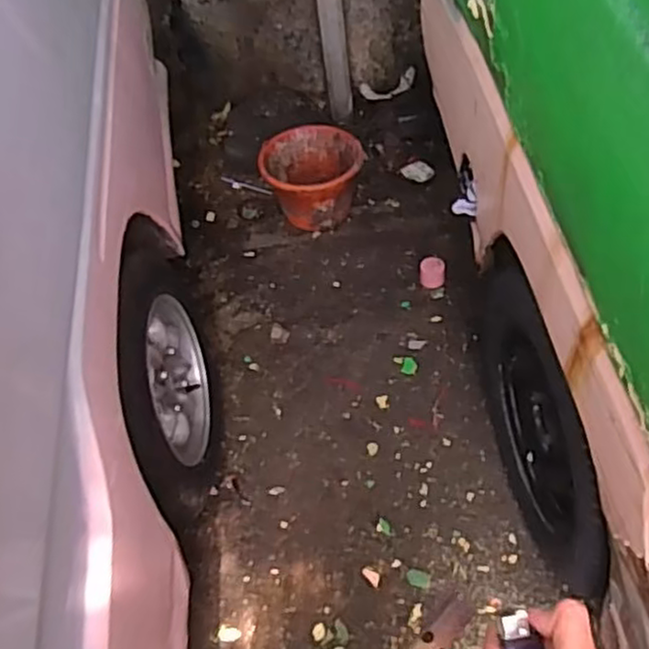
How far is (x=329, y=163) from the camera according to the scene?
193.7 centimetres

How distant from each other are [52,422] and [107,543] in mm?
183

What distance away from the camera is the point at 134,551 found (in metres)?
0.939

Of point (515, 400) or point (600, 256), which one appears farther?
point (515, 400)

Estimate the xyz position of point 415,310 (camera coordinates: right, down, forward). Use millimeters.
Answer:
(228, -37, 1726)

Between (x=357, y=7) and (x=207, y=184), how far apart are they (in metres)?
0.675

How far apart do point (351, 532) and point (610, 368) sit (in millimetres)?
813

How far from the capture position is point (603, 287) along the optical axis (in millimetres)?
740

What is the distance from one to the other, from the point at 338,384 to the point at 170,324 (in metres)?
0.421

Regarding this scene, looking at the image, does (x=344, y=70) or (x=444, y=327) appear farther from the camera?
(x=344, y=70)

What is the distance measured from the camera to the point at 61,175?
37.17 inches

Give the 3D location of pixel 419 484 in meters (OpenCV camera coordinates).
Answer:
(0.200, 0.333, 1.479)

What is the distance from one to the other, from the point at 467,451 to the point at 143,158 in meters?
0.894

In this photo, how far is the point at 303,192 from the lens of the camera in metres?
1.809

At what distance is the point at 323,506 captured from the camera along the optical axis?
1476 mm

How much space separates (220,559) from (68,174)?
2.783 ft

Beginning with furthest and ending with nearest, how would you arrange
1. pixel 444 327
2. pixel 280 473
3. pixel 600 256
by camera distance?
1. pixel 444 327
2. pixel 280 473
3. pixel 600 256

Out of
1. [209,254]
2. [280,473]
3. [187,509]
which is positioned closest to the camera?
[187,509]

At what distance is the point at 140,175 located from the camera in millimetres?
1264

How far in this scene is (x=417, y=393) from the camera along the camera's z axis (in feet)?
5.205

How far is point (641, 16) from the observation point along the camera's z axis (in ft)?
1.850

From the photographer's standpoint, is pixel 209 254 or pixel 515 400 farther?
pixel 209 254

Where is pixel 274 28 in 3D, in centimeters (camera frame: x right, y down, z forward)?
(-14.3, -84.6, 193.4)
